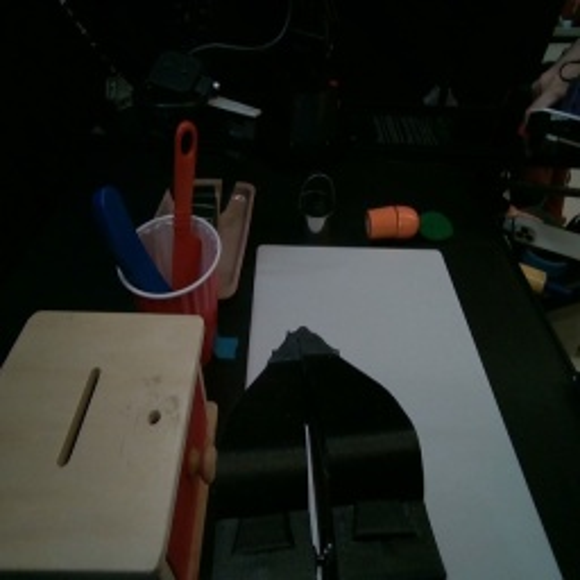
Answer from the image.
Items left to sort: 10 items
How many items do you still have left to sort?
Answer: I have 10 items left to sort.
what's the real distance the orange toy at <393, 220> to the spot at <438, 227>
(Unit: mm)
Answer: About 78 mm.
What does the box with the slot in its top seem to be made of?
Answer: Its top seems to be made of light-coloured wood.
Distance of the orange toy at <393, 220> from the lens, in mm?
Answer: Maybe 504 mm.
Is it the case that the point at <60, 526> lies farther from the camera than the point at <395, 250>? (yes/no)
Answer: No
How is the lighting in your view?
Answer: Dim, with a very dark background
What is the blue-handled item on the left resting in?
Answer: It is resting in a reddish cup with a white rim.
I want to know how far the spot at <438, 227> is from the camera. (Unit: mm)
Answer: 526 mm from the camera.
